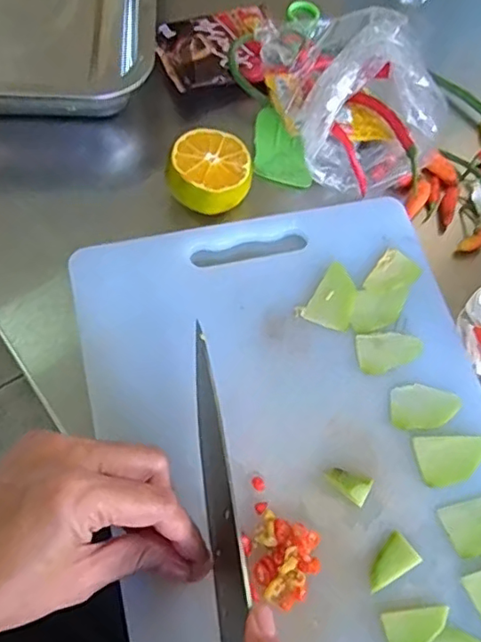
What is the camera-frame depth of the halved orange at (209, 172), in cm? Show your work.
Edge pixels: (208, 128), (208, 216)
Physical size parallel to the image plane ≈ 5.9 cm
Size in pixels = 216 - 128 = 88 px
Focal length ≈ 580 px
Depth = focal length × physical size / size in pixels = 580 × 5.9 / 88 = 38.9 cm
